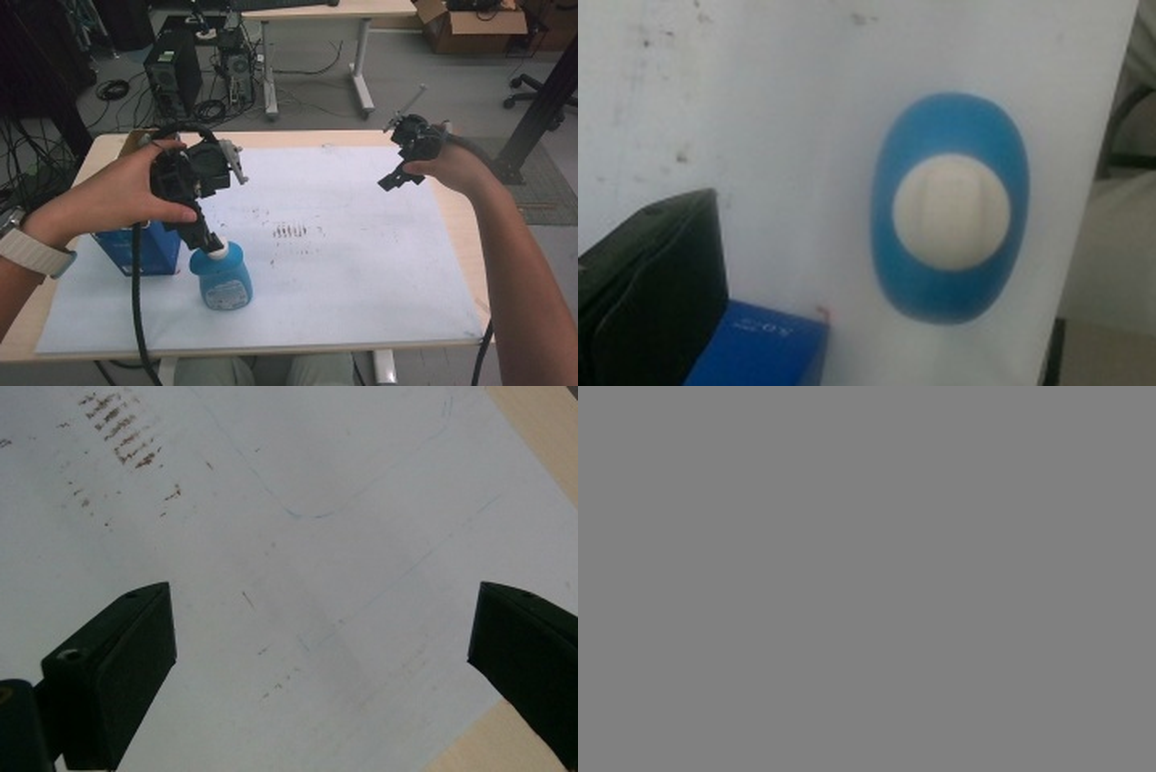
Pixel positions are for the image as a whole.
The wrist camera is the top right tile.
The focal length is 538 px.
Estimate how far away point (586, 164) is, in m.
0.352
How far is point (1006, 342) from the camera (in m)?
0.347
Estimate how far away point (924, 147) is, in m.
0.158
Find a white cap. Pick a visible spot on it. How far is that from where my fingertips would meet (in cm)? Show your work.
Where the fingertips would meet: pixel (950, 212), depth: about 11.4 cm
White cap: pixel (949, 211), depth: about 14.6 cm
Forward = object depth - fingertip depth = 14.6 - 11.4 = 3.2 cm
Right of the fingertips: about 0.3 cm
Down from the fingertips: about 0.2 cm
Distance = sqrt(forward^2 + right^2 + down^2) = sqrt(3.2^2 + 0.3^2 + 0.2^2) = 3.2 cm
